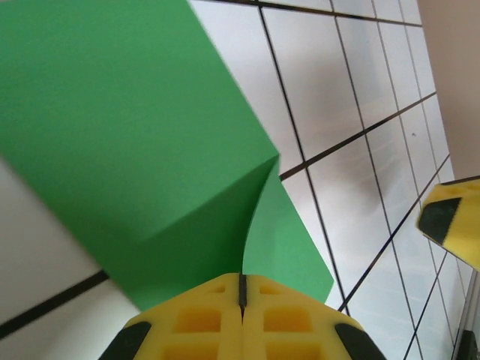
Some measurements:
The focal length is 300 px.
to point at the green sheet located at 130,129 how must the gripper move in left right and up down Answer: 4.2cm left, 4.0cm up.
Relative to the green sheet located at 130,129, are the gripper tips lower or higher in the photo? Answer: Lower.
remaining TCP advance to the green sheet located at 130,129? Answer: 4.0cm.
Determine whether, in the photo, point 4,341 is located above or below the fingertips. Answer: Below.
